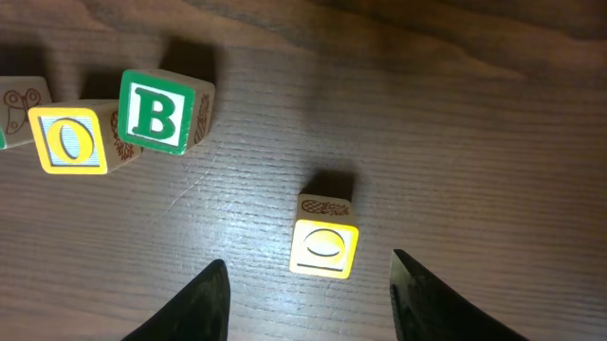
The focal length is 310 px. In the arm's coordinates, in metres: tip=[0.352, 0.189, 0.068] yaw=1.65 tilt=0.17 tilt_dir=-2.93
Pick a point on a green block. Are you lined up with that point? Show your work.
Green block: at (165, 108)
Going straight down, the gripper lands at: (303, 216)
Error right in the picture ~ -0.057 m
Error up in the picture ~ 0.050 m
Picture right, in the arm's axes = (cos(yaw), sin(yaw)) = (cos(1.65), sin(1.65)) = (-0.079, 0.997)
Picture up, in the arm's axes = (-sin(yaw), cos(yaw)) = (-0.997, -0.079)
Move = error right * picture right + error up * picture up = -0.057 * (-0.079, 0.997) + 0.050 * (-0.997, -0.079) = (-0.045, -0.061) m
New position = tip + move = (0.352, 0.189) + (-0.045, -0.061) = (0.307, 0.128) m
Length of the move = sqrt((-0.045)**2 + (-0.061)**2) = 0.076 m
Lined up (within 0.02 m)? 0.076 >= 0.02, so no
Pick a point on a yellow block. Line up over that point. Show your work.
Yellow block: at (325, 241)
Going straight down, the gripper lands at: (303, 216)
Error right in the picture ~ 0.010 m
Error up in the picture ~ -0.011 m
Picture right, in the arm's axes = (cos(yaw), sin(yaw)) = (cos(1.65), sin(1.65)) = (-0.079, 0.997)
Picture up, in the arm's axes = (-sin(yaw), cos(yaw)) = (-0.997, -0.079)
Move = error right * picture right + error up * picture up = 0.010 * (-0.079, 0.997) + (-0.011) * (-0.997, -0.079) = (0.010, 0.011) m
New position = tip + move = (0.352, 0.189) + (0.010, 0.011) = (0.362, 0.200) m
Length of the move = sqrt(0.010**2 + 0.011**2) = 0.015 m
Lined up already (within 0.02 m)? 0.015 < 0.02, so yes
